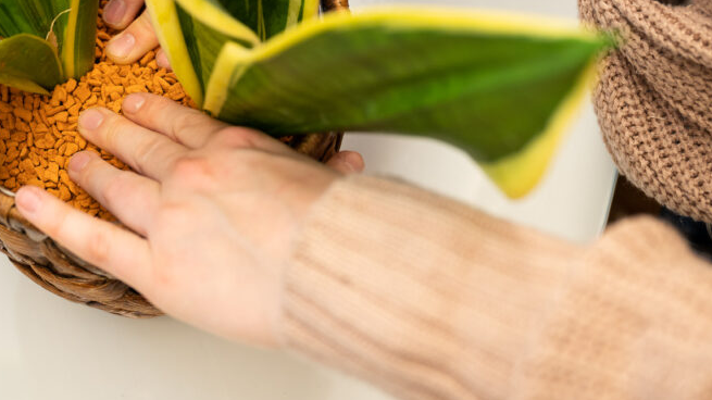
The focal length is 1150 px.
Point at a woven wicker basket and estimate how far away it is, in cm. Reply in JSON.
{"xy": [0, 207], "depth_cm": 60.9}
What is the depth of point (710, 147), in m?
0.714
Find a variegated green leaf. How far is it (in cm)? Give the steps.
Position in the image: (417, 82)
Edge pixels: (215, 74), (586, 89)
Span in pixels = sqrt((586 - 215)^2 + (89 - 74)^2) = 371 px
Physical span ≈ 14.6 cm
Depth = focal length * physical span / span in pixels = 1150 * 14.6 / 371 = 45.3 cm
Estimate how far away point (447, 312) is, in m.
0.518
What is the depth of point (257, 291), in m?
0.554
